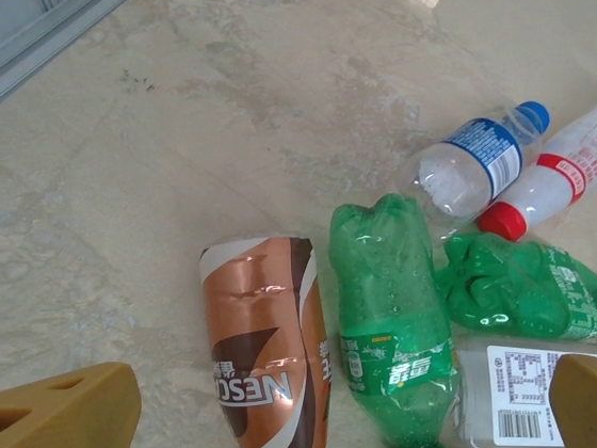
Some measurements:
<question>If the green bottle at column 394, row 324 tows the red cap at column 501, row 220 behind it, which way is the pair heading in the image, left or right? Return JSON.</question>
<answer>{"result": "left"}</answer>
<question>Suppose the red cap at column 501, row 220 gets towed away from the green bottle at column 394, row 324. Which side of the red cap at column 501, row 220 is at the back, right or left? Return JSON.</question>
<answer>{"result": "left"}</answer>
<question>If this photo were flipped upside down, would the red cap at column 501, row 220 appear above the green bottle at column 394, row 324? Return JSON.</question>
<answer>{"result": "no"}</answer>
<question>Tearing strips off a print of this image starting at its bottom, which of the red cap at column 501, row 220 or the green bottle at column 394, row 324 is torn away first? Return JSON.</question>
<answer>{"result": "the green bottle"}</answer>
